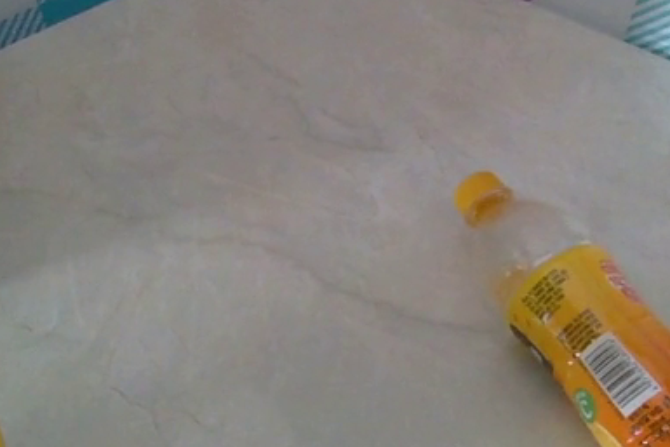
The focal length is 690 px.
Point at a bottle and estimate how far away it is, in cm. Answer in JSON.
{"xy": [639, 386], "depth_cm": 28.5}
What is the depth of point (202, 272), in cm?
40.3
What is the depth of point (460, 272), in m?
0.40
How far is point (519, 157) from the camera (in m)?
0.47
